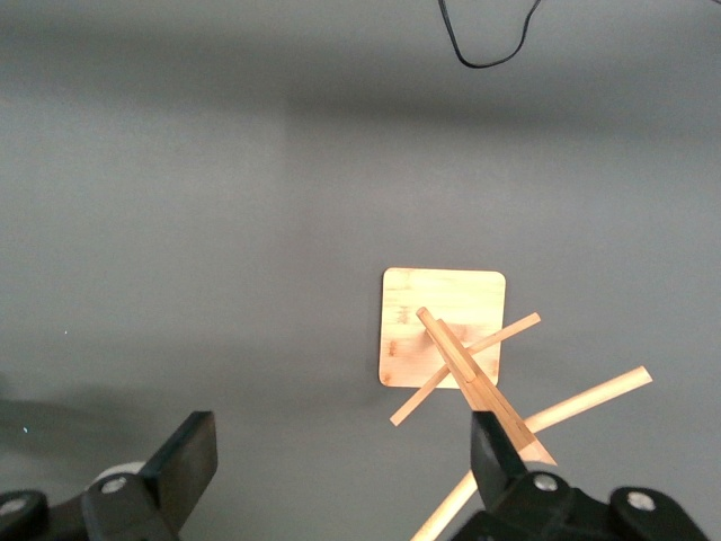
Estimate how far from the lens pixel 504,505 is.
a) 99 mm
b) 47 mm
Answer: a) 99 mm
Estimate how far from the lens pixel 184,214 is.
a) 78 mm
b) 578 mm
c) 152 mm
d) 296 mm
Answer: b) 578 mm
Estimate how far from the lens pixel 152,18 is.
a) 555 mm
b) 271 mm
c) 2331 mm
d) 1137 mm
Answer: a) 555 mm
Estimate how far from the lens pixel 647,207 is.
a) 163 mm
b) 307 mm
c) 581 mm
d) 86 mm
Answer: c) 581 mm
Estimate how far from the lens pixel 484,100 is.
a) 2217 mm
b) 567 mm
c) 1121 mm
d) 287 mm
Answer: b) 567 mm
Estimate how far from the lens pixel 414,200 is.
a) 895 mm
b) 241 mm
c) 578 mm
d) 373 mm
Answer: c) 578 mm
